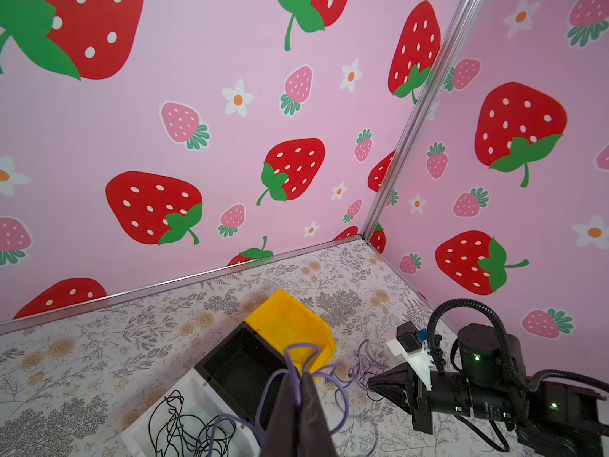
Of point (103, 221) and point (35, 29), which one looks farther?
point (103, 221)

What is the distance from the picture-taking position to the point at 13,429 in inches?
14.68

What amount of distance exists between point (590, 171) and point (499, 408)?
0.476m

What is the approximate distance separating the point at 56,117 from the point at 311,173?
51.4cm

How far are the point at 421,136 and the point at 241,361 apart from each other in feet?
2.519

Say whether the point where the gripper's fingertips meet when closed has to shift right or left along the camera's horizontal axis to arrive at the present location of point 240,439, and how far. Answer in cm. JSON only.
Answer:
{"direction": "left", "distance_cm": 9.8}

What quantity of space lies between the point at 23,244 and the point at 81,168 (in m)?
0.173

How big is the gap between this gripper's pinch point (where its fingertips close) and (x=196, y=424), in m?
0.469

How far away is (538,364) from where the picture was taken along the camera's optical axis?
2.063ft

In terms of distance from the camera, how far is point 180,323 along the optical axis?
1.845ft

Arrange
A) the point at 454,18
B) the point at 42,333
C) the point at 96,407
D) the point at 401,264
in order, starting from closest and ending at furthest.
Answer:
the point at 96,407
the point at 42,333
the point at 454,18
the point at 401,264

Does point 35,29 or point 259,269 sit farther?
point 259,269

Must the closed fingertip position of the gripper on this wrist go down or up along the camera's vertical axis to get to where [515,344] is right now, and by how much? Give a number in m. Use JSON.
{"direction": "down", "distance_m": 0.091}

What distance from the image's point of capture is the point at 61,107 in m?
0.378

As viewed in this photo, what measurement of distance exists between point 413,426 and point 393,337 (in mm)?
135

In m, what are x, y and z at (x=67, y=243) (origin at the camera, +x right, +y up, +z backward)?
(-0.460, -0.026, -0.482)

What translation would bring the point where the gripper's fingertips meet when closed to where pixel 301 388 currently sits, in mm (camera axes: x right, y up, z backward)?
(2, 7, 12)

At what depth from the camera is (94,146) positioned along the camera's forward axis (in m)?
0.425

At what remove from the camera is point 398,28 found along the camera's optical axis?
600 mm

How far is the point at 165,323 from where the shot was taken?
0.554 metres

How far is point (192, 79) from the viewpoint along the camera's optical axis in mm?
447

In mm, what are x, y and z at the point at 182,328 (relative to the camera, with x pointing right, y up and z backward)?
(-273, -210, -555)

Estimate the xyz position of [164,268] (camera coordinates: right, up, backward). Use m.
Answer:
(-0.353, -0.095, -0.632)

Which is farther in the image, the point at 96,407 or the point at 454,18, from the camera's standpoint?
the point at 454,18

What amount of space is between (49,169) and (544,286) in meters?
1.015

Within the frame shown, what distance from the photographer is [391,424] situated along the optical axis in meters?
0.507

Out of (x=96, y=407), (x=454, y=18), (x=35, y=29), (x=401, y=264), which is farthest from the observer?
(x=401, y=264)
